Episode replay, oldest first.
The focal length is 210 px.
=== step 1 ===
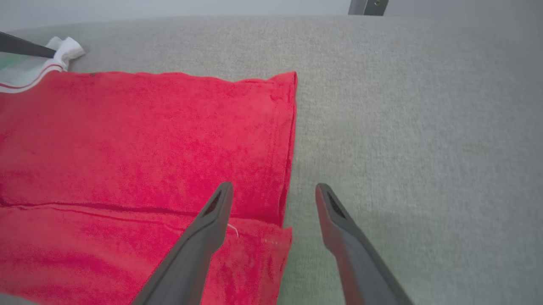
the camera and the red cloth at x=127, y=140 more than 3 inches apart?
Yes.
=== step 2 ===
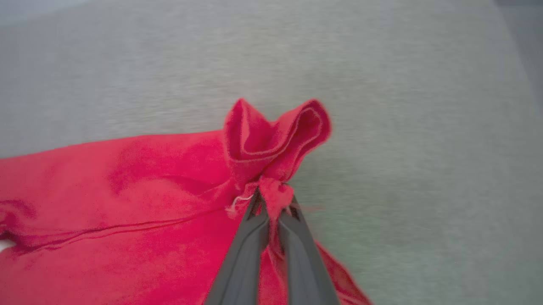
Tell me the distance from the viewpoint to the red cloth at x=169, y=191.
6.1 inches.
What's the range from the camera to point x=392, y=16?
8.9 inches.
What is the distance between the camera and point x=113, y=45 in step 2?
9.2 inches.
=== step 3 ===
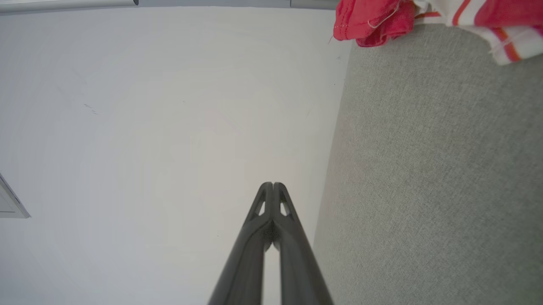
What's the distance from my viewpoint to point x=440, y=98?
5.9 inches.
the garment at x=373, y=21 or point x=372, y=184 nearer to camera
The garment at x=373, y=21.
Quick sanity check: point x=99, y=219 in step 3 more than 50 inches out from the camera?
No.
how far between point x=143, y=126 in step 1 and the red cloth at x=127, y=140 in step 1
0.8 inches.
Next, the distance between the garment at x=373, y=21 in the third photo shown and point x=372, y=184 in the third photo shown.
6.6 inches.
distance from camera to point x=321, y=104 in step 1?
8.2 inches.
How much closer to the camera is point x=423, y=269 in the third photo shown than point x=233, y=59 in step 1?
3.0 inches.
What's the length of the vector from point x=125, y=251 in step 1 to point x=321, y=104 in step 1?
8.5 inches.
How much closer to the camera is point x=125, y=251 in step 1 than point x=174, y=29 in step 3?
12.0 inches.
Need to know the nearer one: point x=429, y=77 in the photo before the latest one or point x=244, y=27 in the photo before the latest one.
Point x=429, y=77 in the photo before the latest one.
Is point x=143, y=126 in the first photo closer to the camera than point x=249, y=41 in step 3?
Yes.
